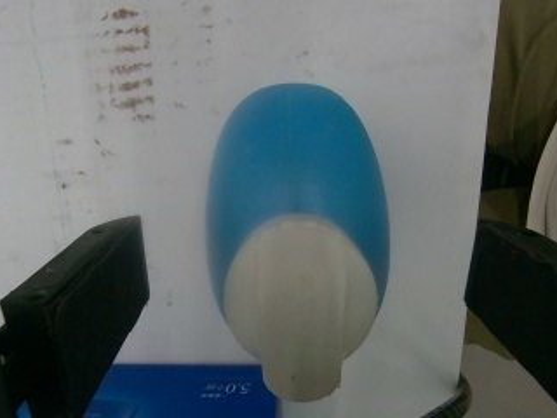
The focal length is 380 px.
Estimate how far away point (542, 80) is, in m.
0.338
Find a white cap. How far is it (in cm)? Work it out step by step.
Position in the image: (300, 284)
Edges: (256, 230), (341, 361)
Apparent size = sqrt((341 - 256)^2 + (361 - 230)^2) = 156 px
True size: about 3.1 cm
Distance = focal length * true size / apparent size = 380 * 3.1 / 156 = 7.6 cm
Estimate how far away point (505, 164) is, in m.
0.433
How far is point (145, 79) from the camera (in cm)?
25.2
